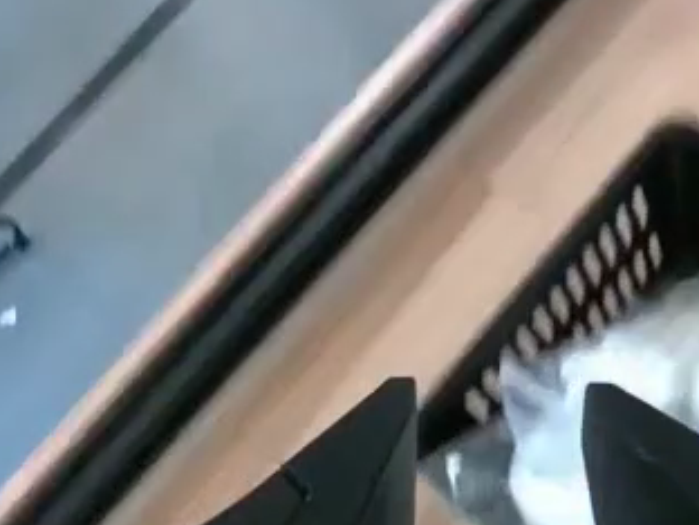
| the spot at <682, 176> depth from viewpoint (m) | 0.185 |
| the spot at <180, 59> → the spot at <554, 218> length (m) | 1.549 |
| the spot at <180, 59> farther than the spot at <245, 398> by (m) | 1.402 |
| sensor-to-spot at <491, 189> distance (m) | 0.259 |
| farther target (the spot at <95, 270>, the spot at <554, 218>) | spot at <95, 270> |
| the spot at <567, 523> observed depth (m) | 0.142 |
